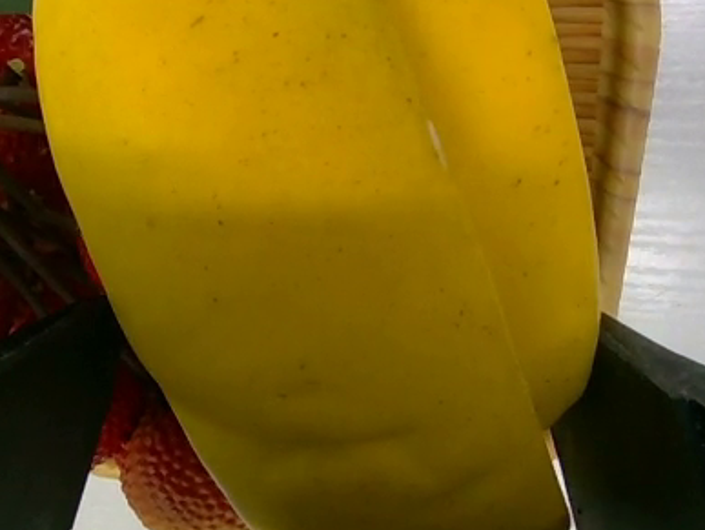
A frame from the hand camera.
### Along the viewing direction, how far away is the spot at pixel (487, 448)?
Approximately 3.8 inches

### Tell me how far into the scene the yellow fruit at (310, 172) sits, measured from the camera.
Approximately 3.2 inches

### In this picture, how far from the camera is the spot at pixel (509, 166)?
Approximately 3.4 inches

